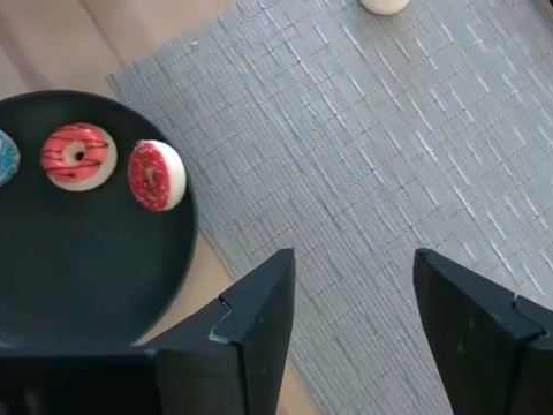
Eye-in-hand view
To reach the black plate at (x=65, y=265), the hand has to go left.
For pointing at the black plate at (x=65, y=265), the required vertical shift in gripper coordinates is down.
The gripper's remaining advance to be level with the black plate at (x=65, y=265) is 0.143 meters.
